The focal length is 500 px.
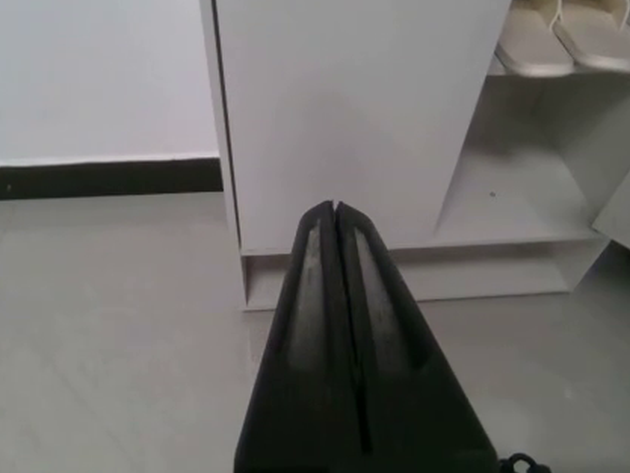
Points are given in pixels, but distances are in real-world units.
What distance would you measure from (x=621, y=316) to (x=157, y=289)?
625 mm

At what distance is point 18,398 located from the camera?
545mm

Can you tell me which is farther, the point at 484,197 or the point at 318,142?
the point at 484,197

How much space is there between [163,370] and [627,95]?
590 millimetres

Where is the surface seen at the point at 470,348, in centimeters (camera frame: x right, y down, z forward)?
(19.5, 14.1, 62.5)

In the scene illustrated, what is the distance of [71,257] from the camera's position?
66.3 centimetres

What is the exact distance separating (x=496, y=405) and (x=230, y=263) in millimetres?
380

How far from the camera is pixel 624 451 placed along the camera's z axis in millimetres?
559

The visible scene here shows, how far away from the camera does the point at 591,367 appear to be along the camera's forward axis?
622 millimetres

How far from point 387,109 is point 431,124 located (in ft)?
0.149

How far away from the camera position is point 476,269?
0.687 meters

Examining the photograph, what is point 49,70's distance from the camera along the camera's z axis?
58.6cm

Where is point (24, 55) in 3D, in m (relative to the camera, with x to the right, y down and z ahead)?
(-0.349, -0.218, 0.570)

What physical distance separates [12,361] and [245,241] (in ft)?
1.080

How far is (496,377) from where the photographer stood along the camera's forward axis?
1.983 ft

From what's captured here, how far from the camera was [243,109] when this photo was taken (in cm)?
39.7

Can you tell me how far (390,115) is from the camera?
42.1 centimetres

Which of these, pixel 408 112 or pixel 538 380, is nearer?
pixel 408 112

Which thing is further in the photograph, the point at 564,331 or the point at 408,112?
the point at 564,331

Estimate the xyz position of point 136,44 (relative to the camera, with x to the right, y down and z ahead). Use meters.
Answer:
(-0.215, -0.231, 0.577)

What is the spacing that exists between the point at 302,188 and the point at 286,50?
0.142 m
